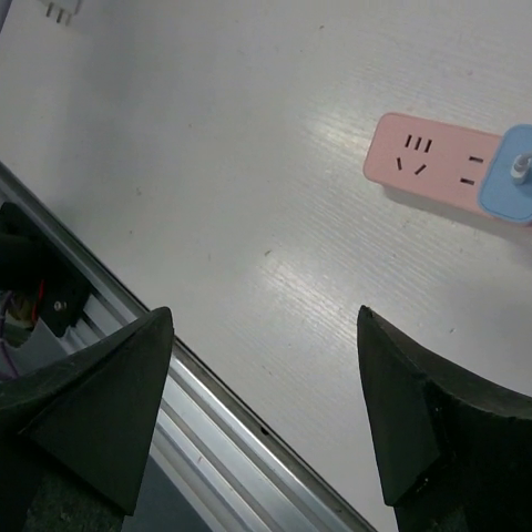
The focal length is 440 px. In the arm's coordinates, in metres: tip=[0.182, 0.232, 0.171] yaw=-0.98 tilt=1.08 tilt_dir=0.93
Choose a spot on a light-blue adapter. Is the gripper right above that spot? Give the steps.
Light-blue adapter: pixel (513, 197)
Where the gripper would land: (404, 315)
Error right in the picture ≈ 0.072 m
Error up in the picture ≈ 0.053 m
Picture right, in the arm's axes = (cos(yaw), sin(yaw)) = (cos(-0.98), sin(-0.98)) = (0.557, -0.830)
Picture up, in the arm's axes = (-sin(yaw), cos(yaw)) = (0.830, 0.557)
Move = error right · picture right + error up · picture up = 0.072 · (0.557, -0.830) + 0.053 · (0.830, 0.557) = (0.084, -0.030) m
Goal = tip + move = (0.182, 0.232) + (0.084, -0.030) = (0.266, 0.202) m
Distance to move = √(0.084² + (-0.030)²) = 0.089 m
Lined up (within 0.02 m)? 0.089 ≥ 0.02, so no
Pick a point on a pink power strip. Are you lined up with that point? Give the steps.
Pink power strip: pixel (436, 166)
Where the gripper would land: (404, 315)
Error right in the picture ≈ 0.030 m
Error up in the picture ≈ 0.087 m
Picture right, in the arm's axes = (cos(yaw), sin(yaw)) = (cos(-0.98), sin(-0.98)) = (0.557, -0.830)
Picture up, in the arm's axes = (-sin(yaw), cos(yaw)) = (0.830, 0.557)
Move = error right · picture right + error up · picture up = 0.030 · (0.557, -0.830) + 0.087 · (0.830, 0.557) = (0.089, 0.024) m
Goal = tip + move = (0.182, 0.232) + (0.089, 0.024) = (0.271, 0.256) m
Distance to move = √(0.089² + 0.024²) = 0.092 m
Lined up (within 0.02 m)? 0.092 ≥ 0.02, so no
